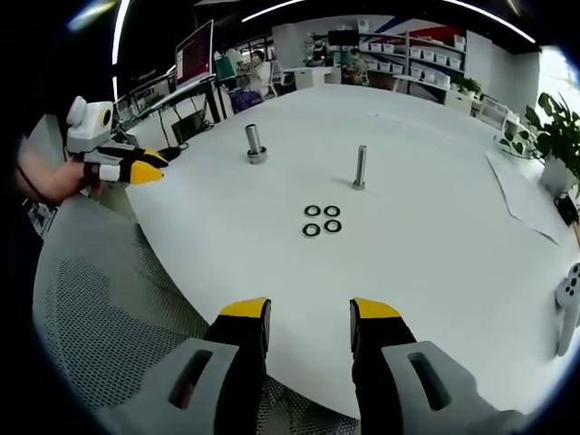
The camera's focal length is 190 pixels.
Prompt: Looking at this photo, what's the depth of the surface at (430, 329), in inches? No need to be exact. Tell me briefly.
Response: Looking through the camera, the surface at (430, 329) is about 5 in away.

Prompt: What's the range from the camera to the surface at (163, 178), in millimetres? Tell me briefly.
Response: The z-distance from the camera to the surface at (163, 178) is 354 mm.

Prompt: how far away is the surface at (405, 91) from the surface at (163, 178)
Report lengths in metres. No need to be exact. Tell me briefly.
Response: As the crow flies, the surface at (163, 178) to the surface at (405, 91) is 5.26 m.

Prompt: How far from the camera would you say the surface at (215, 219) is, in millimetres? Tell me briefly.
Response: The z-distance from the camera to the surface at (215, 219) is 238 mm.

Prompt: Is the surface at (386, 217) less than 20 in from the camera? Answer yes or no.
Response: Yes

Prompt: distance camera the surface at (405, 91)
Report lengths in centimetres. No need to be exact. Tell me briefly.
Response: The estimated depth of the surface at (405, 91) from the camera is 351 cm.

